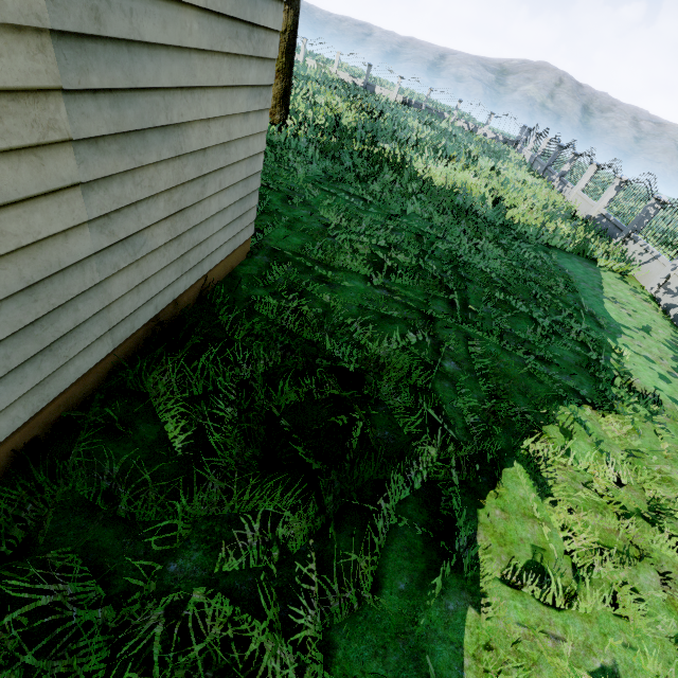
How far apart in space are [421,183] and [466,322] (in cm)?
785

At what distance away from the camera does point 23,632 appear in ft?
6.47

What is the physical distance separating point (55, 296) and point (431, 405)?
382 cm

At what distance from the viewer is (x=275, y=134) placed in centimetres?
1126

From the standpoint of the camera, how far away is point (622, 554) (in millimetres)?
3420

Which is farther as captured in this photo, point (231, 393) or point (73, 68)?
point (231, 393)

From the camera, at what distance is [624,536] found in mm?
3695

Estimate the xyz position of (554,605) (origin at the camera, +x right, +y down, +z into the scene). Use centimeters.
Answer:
(188, 232, 295)

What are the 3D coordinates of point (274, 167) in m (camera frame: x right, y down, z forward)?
(-1.66, -4.44, 8.80)

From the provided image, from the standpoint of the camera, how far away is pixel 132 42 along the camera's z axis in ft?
7.00

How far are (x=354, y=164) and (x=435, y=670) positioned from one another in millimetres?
12543

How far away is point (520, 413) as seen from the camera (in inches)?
185

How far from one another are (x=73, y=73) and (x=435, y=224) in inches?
360

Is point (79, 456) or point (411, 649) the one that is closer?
point (411, 649)

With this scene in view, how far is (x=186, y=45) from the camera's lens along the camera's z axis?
255 centimetres

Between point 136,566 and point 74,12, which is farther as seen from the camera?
point 136,566

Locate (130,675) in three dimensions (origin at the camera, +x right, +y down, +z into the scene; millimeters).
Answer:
(-1114, 1799, 1813)

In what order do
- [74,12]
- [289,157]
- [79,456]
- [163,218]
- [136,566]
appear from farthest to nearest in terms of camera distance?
1. [289,157]
2. [163,218]
3. [79,456]
4. [136,566]
5. [74,12]

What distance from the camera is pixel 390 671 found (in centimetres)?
232

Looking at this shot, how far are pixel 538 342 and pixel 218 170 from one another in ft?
19.7

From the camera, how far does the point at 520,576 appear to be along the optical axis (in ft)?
10.00

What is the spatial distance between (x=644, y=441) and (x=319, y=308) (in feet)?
17.2

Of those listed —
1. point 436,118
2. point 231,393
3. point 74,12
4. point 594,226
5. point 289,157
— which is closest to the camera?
point 74,12
